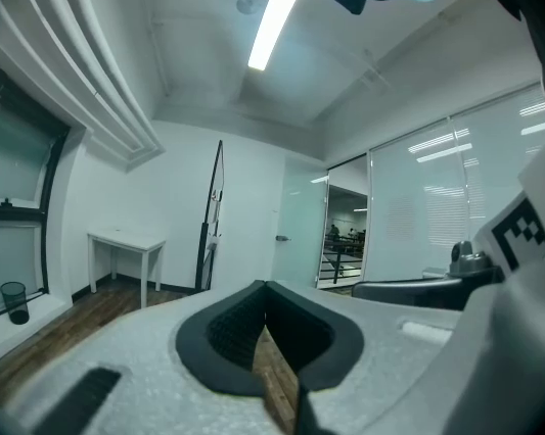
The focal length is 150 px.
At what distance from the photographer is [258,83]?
2040 millimetres

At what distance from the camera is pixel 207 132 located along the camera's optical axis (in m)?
2.08

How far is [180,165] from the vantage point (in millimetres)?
1967

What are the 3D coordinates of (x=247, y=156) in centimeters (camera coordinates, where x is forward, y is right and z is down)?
(228.3, -38.0, -95.4)

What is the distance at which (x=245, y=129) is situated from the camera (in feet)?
7.75

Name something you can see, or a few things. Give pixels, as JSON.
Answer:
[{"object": "whiteboard", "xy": [213, 215]}]

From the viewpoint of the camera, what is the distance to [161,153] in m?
1.87

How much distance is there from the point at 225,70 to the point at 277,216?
2493 millimetres

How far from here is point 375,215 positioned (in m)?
1.75

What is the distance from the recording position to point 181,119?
6.529 feet

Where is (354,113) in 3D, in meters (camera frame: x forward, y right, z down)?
(2.143, 1.417, -1.738)

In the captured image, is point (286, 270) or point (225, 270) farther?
point (286, 270)

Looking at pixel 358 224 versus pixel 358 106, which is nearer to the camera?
pixel 358 106

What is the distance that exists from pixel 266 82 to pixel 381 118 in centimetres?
188.9

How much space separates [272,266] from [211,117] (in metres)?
2.65

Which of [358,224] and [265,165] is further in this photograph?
[358,224]

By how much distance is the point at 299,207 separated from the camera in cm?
253.0

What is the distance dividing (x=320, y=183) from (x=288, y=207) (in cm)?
77.6
